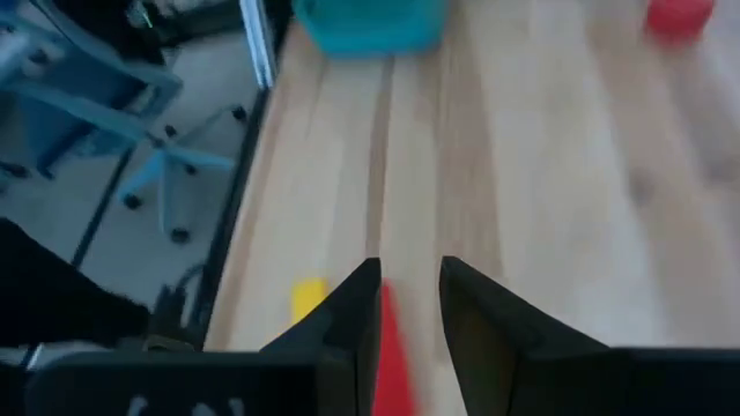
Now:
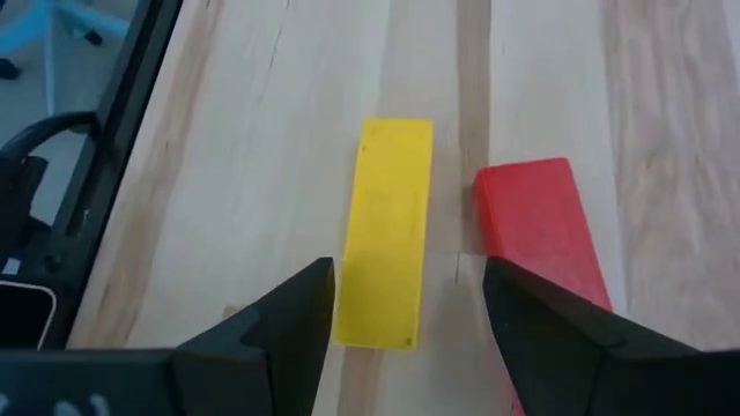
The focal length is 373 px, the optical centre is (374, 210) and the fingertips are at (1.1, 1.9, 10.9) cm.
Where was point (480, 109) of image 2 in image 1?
[377, 254]
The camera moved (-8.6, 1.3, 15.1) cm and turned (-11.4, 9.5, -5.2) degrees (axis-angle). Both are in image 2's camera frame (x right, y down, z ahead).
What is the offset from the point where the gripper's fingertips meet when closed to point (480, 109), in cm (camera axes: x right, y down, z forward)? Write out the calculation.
Match in image 1: (377, 254)
Lens distortion: small
Corrected for the turn = (377, 254) rotated by (11.4, -9.5, 5.2) degrees = (314, 177)
Parallax in x = 314 - 480 = -166 px
Pixels from centre = 314 - 374 = -60 px
Depth = (focal length * move right - pixels from centre * move ahead) / parallax = (373 * (-8.6) - (-60) * 15.1) / (-166) = (-3207.8 - (-906)) / (-166) = -2301.8 / (-166) = 13.9 cm
Right of the camera = (x - centre x) * depth / focal length = (480 - 374) * 13.9 / 373 = 4.0 cm
Down from the camera = (y - centre y) * depth / focal length = (109 - 210) * 13.9 / 373 = -3.8 cm
Offset = (right, down, depth) - fingertips = (4.0, -3.8, 13.9) - (1.1, 1.9, 10.9) = (2.9, -5.7, 3.0) cm
Would the fingertips close on that exact spot? no
